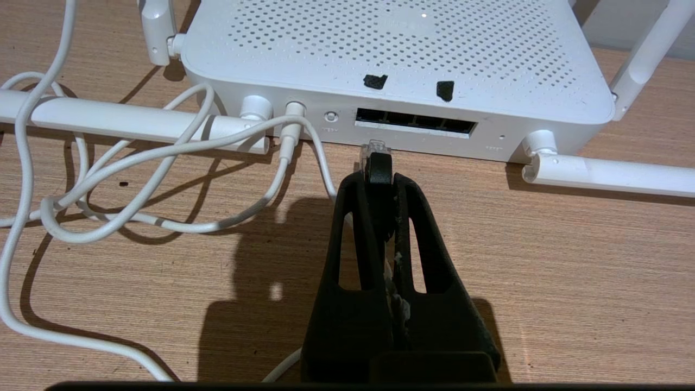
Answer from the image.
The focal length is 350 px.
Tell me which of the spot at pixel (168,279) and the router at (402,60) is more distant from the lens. That's the router at (402,60).
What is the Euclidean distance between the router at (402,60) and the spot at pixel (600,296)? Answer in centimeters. About 13.6 cm.
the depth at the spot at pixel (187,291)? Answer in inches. The camera is 5.3 in from the spot at pixel (187,291).
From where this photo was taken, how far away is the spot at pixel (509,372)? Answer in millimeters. Estimated at 132 mm.
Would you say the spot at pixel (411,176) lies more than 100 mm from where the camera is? Yep
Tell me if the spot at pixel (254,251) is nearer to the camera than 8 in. Yep
